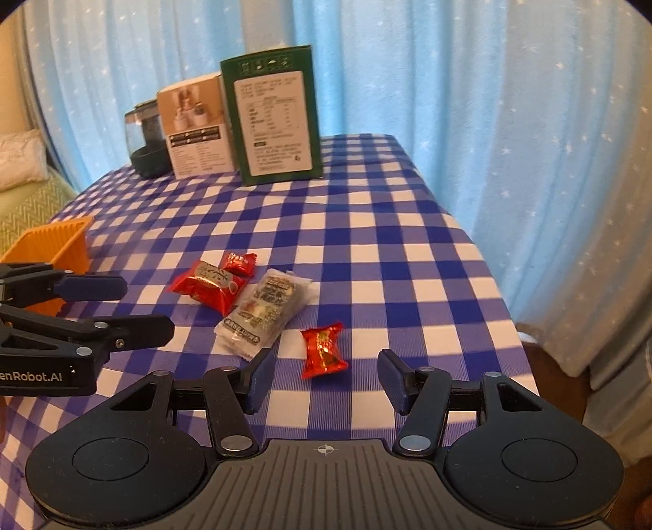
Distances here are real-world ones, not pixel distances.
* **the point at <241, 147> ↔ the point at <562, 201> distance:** 75.8 centimeters.
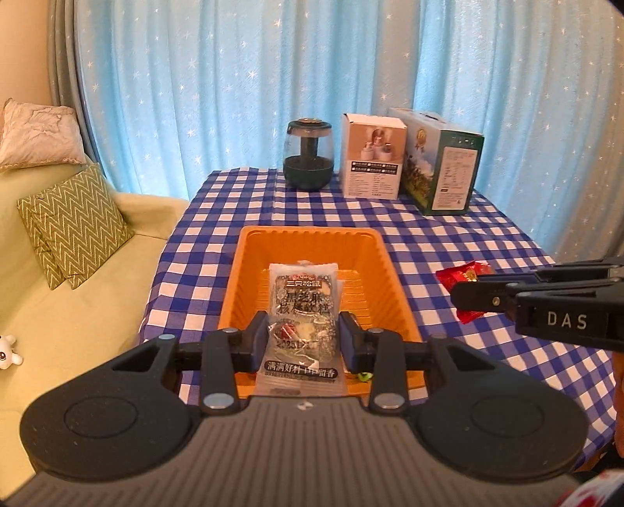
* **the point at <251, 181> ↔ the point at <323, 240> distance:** 37.5 centimeters.
